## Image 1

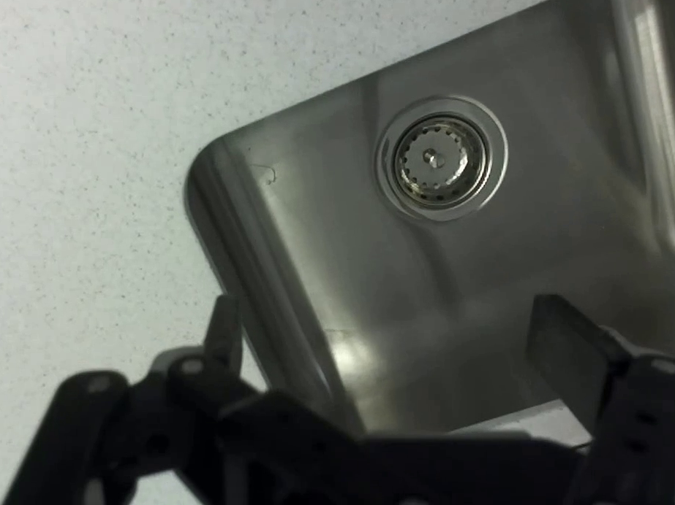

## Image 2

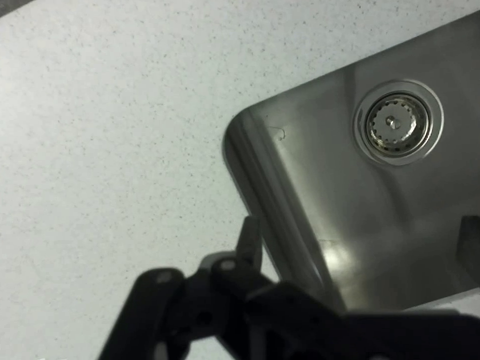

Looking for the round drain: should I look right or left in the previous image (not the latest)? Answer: right
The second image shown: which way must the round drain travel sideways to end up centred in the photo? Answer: left
